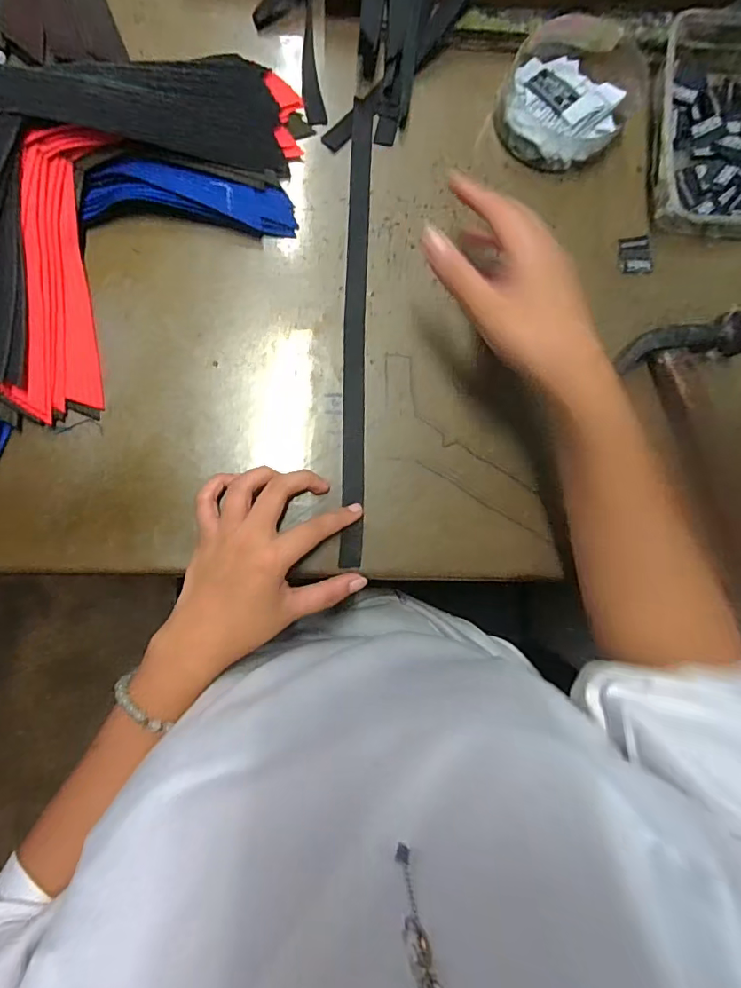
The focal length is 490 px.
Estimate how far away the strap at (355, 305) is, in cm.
38.1
